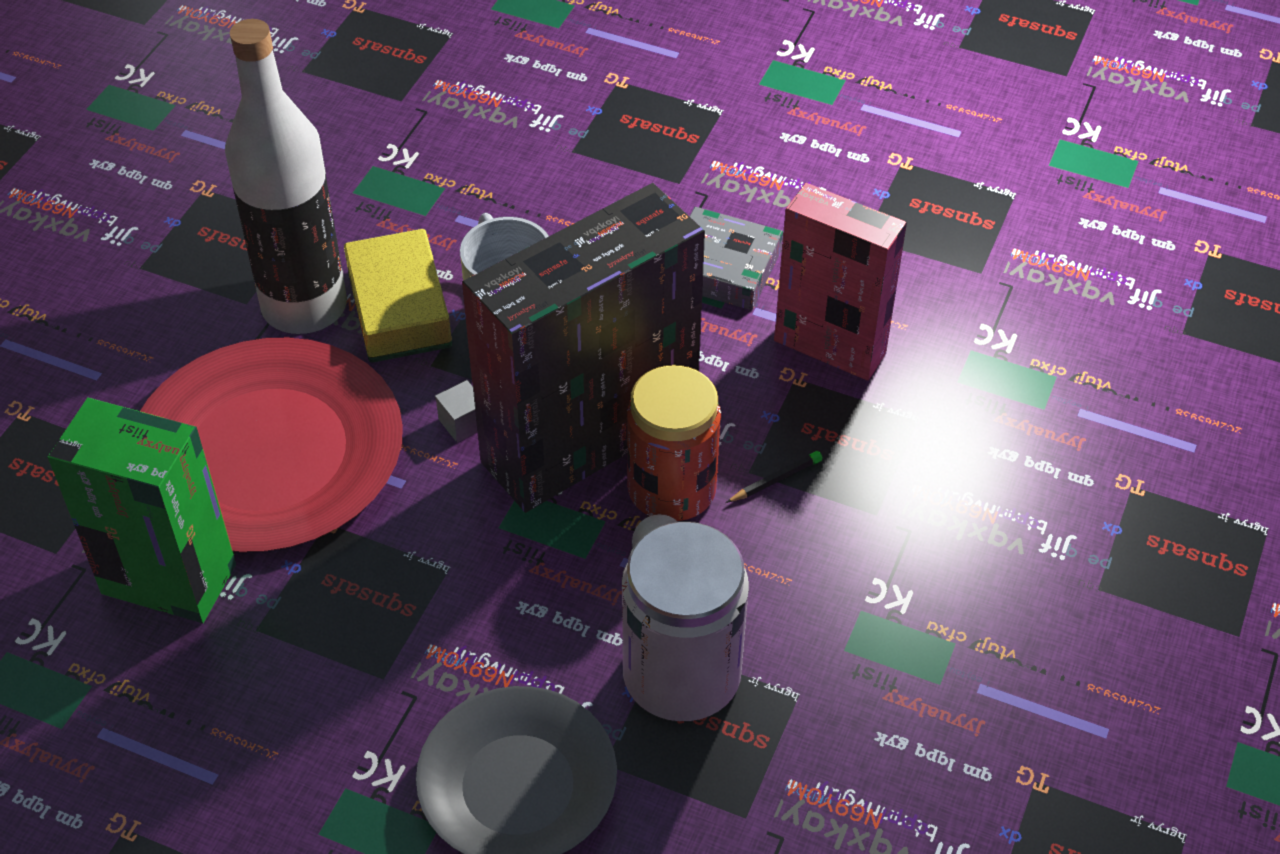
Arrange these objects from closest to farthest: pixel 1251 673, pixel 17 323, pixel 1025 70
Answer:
pixel 1251 673
pixel 17 323
pixel 1025 70

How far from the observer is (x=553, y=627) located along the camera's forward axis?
144.3 cm

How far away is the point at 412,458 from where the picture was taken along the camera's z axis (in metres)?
1.55

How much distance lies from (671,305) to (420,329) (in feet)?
0.85

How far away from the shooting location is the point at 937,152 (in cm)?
178.1

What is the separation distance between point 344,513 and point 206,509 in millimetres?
131

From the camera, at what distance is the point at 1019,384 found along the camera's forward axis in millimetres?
1599

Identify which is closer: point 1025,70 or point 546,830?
point 546,830

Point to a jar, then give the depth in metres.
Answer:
[683,621], 1.287 metres

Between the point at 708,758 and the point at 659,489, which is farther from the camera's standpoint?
the point at 659,489

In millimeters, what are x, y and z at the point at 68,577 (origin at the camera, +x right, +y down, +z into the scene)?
(-448, 118, 1471)

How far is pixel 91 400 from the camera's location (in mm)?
1358

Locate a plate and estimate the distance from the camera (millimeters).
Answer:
(286, 435), 1557 millimeters

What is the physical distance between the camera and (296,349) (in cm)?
160.3

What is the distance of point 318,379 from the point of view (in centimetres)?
158.8

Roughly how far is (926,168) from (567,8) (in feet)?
1.37

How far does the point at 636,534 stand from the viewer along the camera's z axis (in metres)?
1.46

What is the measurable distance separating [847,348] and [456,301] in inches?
13.71

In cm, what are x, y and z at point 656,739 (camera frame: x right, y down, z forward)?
(1.2, 23.0, 138.2)
